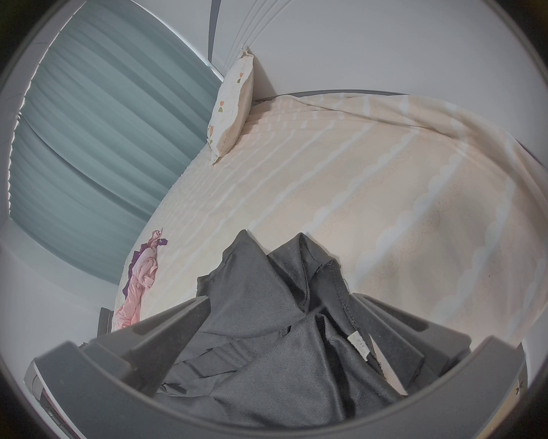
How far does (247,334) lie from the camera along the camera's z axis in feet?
0.473

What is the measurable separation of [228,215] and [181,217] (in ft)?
1.037

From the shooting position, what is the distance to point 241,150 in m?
0.469

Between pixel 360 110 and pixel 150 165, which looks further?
pixel 150 165

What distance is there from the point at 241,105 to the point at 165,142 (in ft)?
3.739

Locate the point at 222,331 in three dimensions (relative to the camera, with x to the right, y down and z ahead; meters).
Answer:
(-0.064, 0.139, 0.159)

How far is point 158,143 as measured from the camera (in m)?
1.108

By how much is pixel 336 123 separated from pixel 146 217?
1.904 metres

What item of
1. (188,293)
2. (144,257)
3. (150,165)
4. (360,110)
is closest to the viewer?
(360,110)

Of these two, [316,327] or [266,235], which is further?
[266,235]

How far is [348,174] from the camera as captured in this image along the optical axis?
190 millimetres

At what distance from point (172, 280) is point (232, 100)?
0.606 m

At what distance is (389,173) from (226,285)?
0.264m

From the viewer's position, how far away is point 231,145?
53.4 centimetres

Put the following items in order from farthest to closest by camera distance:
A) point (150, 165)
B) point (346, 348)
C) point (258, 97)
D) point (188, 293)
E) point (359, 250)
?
1. point (150, 165)
2. point (258, 97)
3. point (188, 293)
4. point (359, 250)
5. point (346, 348)

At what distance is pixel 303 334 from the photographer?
0.383 feet

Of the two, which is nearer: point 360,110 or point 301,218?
point 301,218

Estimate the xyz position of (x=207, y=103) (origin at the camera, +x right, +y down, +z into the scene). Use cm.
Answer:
(-60.9, -105.3, 111.8)

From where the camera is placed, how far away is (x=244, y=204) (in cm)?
29.2

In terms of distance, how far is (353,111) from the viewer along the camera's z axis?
235 mm

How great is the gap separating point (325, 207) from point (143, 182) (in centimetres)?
174.3

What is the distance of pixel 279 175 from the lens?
277 millimetres

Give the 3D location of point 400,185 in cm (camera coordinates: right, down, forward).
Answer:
(14.2, -3.9, 13.8)
